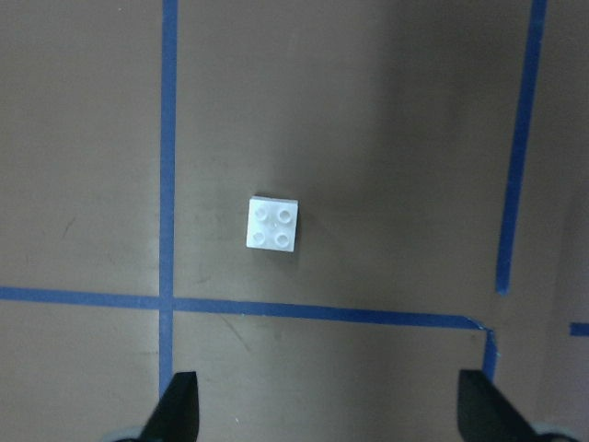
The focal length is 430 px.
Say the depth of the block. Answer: 0.288 m
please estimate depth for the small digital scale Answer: Not in view
